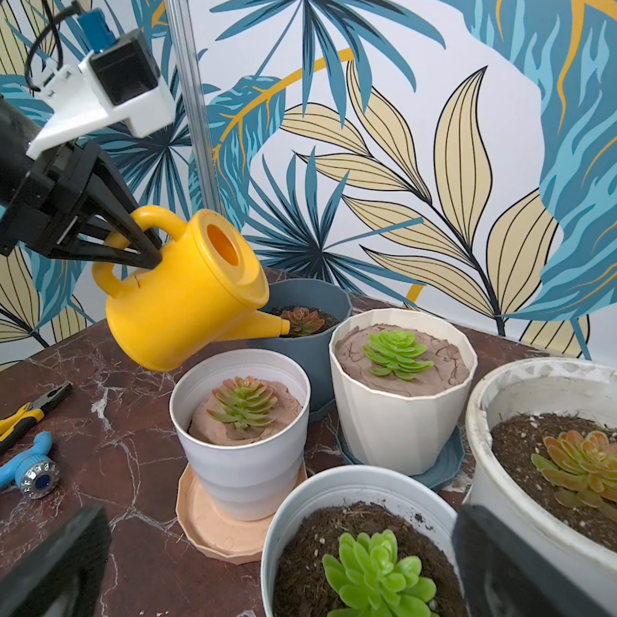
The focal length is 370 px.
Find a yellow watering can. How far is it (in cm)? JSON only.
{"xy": [191, 303], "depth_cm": 30.0}
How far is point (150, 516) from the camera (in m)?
0.381
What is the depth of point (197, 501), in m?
0.384
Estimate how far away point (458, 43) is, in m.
0.481
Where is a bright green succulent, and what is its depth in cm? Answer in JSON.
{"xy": [394, 351], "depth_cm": 35.6}
